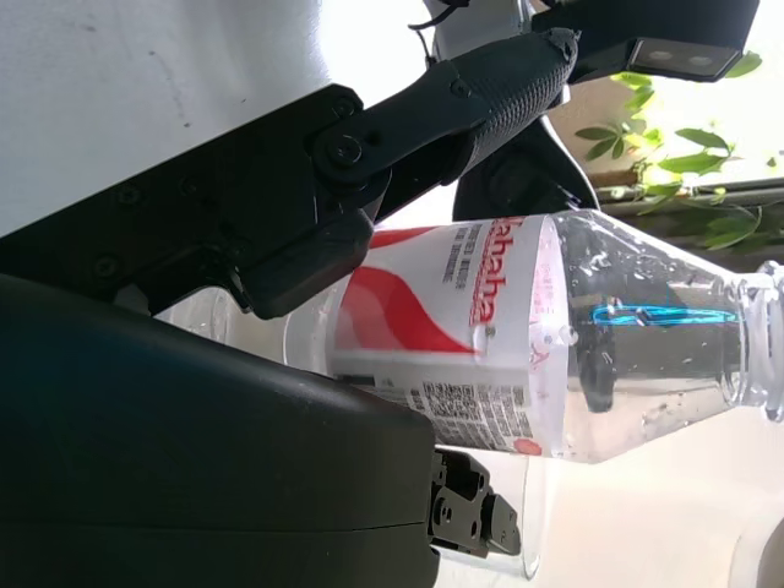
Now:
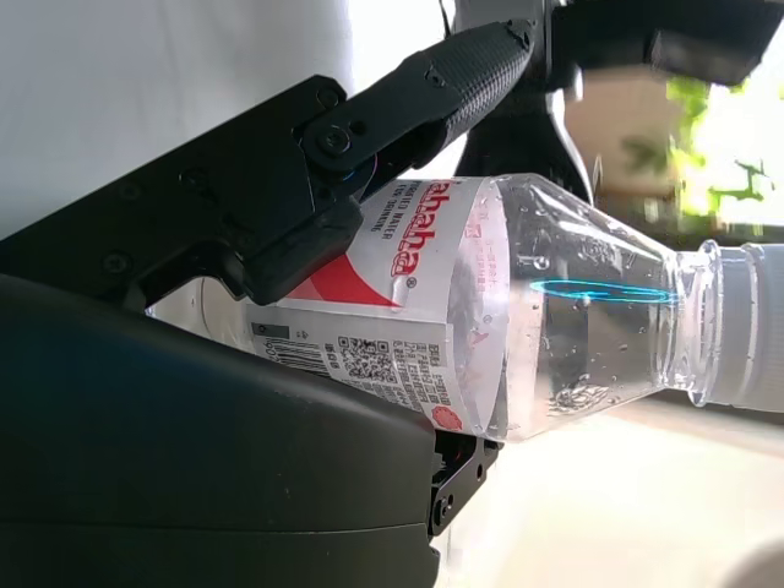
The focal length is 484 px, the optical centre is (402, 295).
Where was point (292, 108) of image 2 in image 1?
moved
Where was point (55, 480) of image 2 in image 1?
on the gripper
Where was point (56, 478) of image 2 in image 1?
on the gripper
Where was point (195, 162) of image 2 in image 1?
on the gripper
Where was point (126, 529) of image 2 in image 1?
on the gripper
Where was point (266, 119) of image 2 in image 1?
moved
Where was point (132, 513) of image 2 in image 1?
on the gripper
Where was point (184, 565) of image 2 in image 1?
on the gripper
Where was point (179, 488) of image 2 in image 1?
on the gripper
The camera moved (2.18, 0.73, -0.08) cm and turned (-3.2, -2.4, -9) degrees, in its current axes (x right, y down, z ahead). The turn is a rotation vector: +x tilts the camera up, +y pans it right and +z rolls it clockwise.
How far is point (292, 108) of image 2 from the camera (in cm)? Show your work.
Match in image 1: it moved, so can't triangulate
Depth ≈ 8.2 cm
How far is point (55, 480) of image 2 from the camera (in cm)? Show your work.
Match in image 1: it moves with the camera, so can't triangulate
Depth ≈ 4.7 cm
